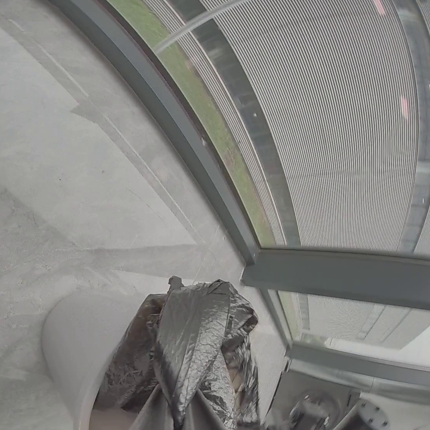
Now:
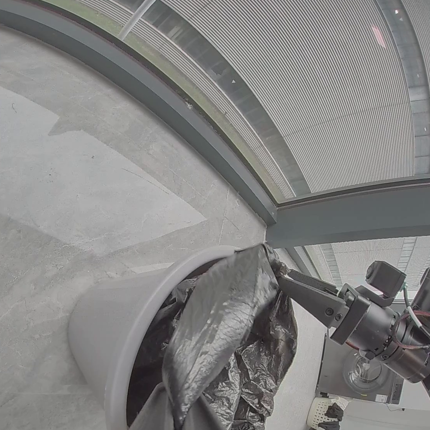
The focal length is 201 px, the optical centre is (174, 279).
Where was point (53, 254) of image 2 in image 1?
[46, 255]
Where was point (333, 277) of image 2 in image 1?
[303, 323]
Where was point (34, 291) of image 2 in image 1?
[21, 285]
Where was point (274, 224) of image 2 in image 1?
[252, 265]
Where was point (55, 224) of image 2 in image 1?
[54, 228]
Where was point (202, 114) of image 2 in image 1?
[213, 151]
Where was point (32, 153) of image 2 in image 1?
[48, 154]
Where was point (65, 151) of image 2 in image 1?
[79, 159]
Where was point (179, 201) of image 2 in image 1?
[170, 228]
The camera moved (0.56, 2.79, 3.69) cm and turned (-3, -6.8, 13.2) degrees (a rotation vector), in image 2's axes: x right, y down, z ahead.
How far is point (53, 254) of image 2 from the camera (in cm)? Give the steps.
In image 1: (46, 255)
Lens distortion: too large to triangulate
Estimated depth ~ 27.7 cm
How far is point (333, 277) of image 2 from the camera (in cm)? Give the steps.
In image 1: (303, 323)
Lens distortion: too large to triangulate
Estimated depth ~ 122.1 cm
